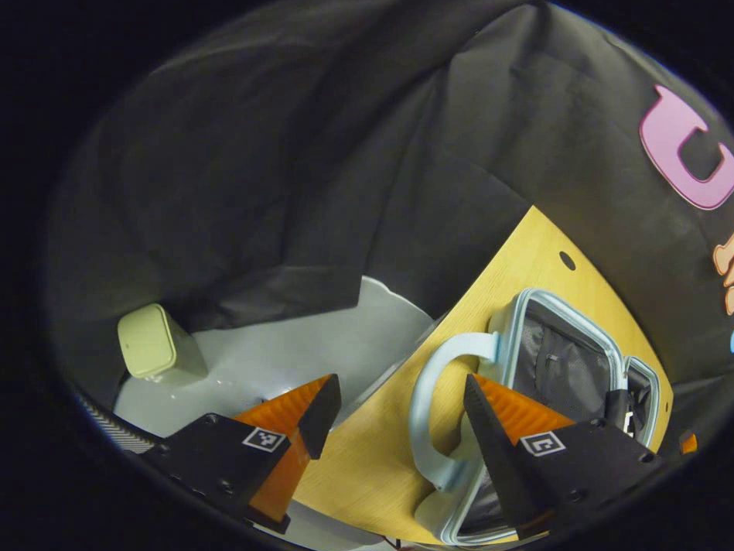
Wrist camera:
<question>how far apart the spot at pixel 312,408 and the spot at pixel 469,183
Options: 119.0 centimeters | 40.1 centimeters | 23.3 centimeters | 69.1 centimeters</question>
<answer>69.1 centimeters</answer>
<question>How do the spot at pixel 312,408 and the spot at pixel 411,291 compare, which is closer to the camera?
Options: the spot at pixel 312,408 | the spot at pixel 411,291</question>
<answer>the spot at pixel 312,408</answer>
<question>Camera distance of the spot at pixel 530,333?
Options: 7.4 centimeters | 23.5 centimeters | 13.2 centimeters</question>
<answer>23.5 centimeters</answer>
<question>Give me the range from the camera to the spot at pixel 459,234.
Options: 73.0 centimeters | 128.4 centimeters</question>
<answer>73.0 centimeters</answer>
